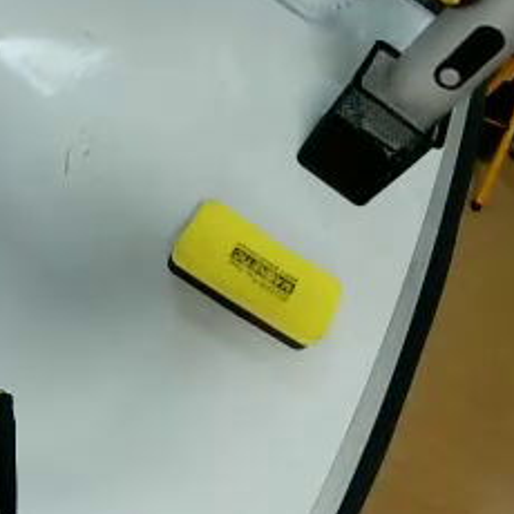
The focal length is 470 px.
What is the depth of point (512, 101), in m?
1.865
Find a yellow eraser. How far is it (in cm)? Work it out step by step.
Pixel: (226, 255)
Opposite edges: (186, 230), (329, 323)
Size in pixels = √((329 − 186)² + (323 − 230)²) = 171 px
Actual size ≈ 11.1 cm
Depth = focal length × actual size / size in pixels = 470 × 11.1 / 171 = 30.5 cm
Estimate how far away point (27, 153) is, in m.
0.289
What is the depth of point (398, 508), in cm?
103.6
